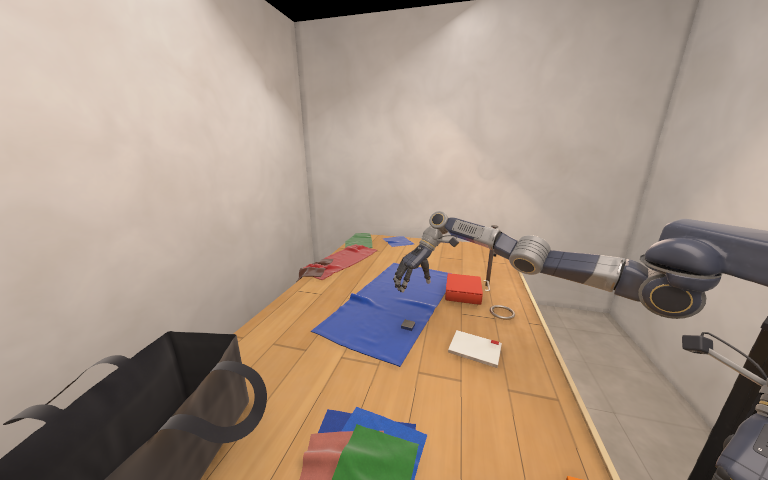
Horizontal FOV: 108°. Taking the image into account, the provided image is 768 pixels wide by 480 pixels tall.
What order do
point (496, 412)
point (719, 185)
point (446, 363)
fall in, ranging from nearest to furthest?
point (496, 412)
point (446, 363)
point (719, 185)

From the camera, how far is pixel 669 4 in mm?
1834

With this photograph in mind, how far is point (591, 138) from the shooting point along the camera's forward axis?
7.082 ft

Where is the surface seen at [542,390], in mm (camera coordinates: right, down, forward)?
(459, 435, 812)

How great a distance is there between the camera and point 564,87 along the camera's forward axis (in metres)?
2.106

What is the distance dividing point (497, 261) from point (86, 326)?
2.070 meters

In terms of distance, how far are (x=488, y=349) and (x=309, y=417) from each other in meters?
0.601

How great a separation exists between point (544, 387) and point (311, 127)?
268.1 cm

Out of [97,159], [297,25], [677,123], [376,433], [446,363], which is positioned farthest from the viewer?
[297,25]

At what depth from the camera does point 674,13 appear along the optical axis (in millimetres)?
1841

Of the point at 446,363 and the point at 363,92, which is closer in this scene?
the point at 446,363

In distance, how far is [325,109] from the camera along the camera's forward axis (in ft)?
8.574

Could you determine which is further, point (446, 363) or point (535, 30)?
point (535, 30)

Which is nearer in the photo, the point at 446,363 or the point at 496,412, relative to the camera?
the point at 496,412

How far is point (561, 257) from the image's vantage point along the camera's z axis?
0.774 m

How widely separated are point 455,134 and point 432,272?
140.2 centimetres

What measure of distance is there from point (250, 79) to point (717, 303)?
316.8 centimetres

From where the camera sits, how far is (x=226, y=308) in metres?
1.971

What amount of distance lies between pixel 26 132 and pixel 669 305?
2.004m

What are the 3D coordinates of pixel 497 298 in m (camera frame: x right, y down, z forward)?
(0.529, 0.273, 1.307)

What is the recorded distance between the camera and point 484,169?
2419mm

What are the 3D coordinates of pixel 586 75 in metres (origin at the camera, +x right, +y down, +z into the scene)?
(1.481, -1.203, 2.052)

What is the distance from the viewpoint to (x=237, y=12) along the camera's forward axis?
6.093 feet
